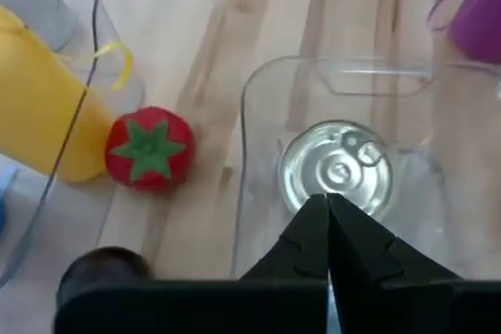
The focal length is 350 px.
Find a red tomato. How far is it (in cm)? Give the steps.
Position in the image: (151, 139)
Endpoints: (109, 135), (191, 162)
Size in the image = sqrt((191 - 109)**2 + (162 - 135)**2) = 86 px
Real size ~ 6.0 cm
Distance = focal length * real size / size in the image = 350 * 6.0 / 86 = 24.4 cm
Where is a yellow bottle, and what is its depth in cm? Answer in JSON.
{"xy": [16, 89], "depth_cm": 18.9}
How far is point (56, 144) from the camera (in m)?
0.23
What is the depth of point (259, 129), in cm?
31.2
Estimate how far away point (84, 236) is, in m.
0.27
